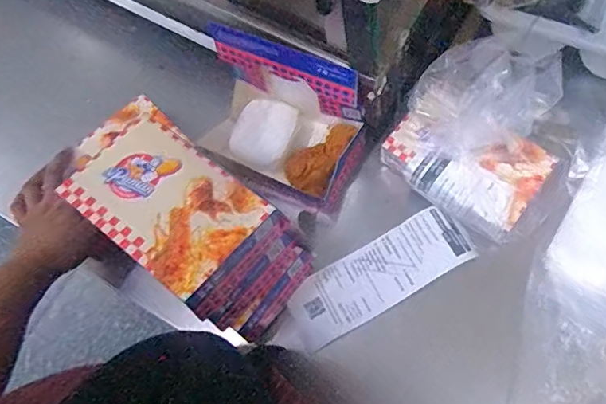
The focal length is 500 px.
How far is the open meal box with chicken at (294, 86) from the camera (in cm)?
59.2
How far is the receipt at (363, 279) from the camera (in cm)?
58.1
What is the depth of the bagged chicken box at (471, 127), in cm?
55.1
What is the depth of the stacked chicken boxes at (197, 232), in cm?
51.1
